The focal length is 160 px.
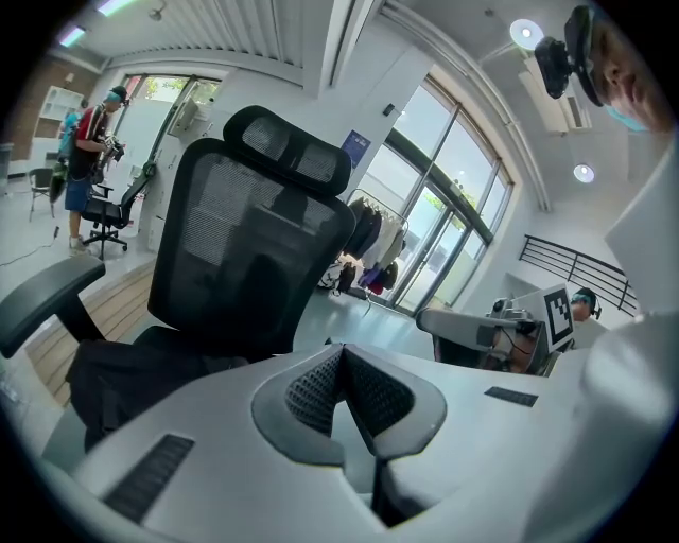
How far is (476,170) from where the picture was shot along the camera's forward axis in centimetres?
258.7

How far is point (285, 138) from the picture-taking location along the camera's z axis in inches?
14.56

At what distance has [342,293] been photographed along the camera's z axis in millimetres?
2770

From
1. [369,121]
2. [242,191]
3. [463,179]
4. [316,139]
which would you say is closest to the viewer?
[242,191]

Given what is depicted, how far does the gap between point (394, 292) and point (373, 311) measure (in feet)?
2.088

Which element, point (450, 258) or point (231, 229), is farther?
point (450, 258)

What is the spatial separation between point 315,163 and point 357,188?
1882 millimetres

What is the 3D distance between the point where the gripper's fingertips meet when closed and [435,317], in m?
0.098

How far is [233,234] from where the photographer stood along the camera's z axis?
374mm

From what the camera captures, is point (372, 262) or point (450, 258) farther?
point (450, 258)

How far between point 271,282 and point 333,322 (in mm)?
1739

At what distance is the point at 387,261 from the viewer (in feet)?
7.444

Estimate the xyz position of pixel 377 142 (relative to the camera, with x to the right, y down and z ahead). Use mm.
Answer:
(510, -1745, 1881)

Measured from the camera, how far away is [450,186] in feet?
8.451

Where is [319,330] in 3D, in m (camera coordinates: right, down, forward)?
(-0.242, 0.737, 1.793)

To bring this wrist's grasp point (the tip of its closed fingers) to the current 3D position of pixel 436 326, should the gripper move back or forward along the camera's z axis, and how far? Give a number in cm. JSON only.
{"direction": "forward", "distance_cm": 3.5}

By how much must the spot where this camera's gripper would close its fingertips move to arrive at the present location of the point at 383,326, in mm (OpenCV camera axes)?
(702, 920, 2409)

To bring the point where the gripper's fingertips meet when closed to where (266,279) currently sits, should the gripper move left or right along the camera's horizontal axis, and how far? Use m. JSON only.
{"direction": "left", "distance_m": 0.215}

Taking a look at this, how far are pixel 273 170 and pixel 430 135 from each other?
333.5cm

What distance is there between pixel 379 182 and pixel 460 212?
1.960 metres

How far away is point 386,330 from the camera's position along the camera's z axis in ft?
7.958

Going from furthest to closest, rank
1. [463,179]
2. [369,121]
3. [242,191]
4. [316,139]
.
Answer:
1. [463,179]
2. [369,121]
3. [316,139]
4. [242,191]

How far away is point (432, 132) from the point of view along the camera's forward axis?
2.175 metres

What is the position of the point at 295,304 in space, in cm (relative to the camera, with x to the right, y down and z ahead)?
(-13.8, 11.5, 47.3)

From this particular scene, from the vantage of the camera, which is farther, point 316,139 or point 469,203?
point 469,203

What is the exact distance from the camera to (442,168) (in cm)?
244.7

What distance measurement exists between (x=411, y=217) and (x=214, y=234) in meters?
2.956
